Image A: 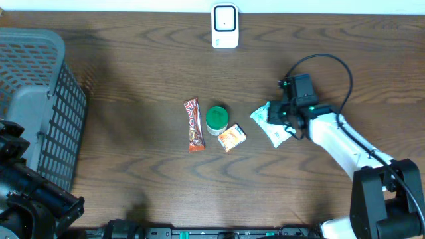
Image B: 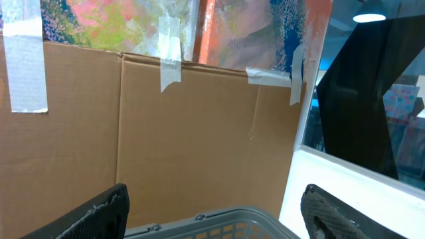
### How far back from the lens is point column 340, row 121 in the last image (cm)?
68.8

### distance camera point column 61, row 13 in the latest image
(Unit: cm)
36.3

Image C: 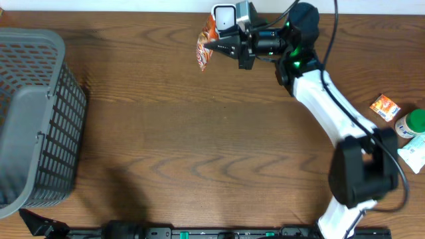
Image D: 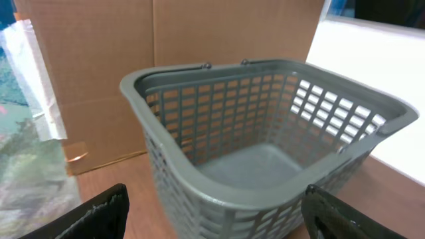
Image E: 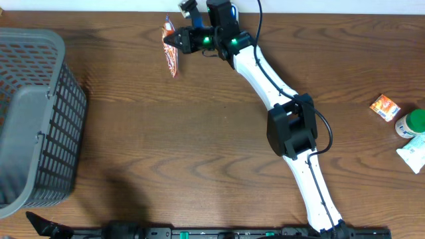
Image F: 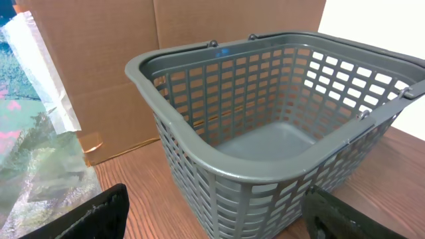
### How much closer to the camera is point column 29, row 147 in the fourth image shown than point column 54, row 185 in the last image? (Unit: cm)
6.6

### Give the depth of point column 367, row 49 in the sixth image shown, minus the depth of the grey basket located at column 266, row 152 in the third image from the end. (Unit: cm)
-19.8

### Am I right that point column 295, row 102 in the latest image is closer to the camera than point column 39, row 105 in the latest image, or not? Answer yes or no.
no

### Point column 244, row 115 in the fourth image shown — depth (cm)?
53.0

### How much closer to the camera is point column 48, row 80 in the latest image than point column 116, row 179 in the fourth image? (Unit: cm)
12.2

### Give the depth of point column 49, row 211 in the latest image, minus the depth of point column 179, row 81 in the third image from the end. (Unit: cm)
10.0

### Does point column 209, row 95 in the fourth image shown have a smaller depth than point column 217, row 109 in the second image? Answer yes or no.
yes

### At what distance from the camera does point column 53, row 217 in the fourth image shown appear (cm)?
48.6

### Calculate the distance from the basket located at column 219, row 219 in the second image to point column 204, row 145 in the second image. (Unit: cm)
18.3

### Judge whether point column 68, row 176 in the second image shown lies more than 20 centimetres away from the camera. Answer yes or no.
yes

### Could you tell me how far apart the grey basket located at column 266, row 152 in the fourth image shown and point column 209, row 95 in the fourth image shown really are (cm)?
26.4

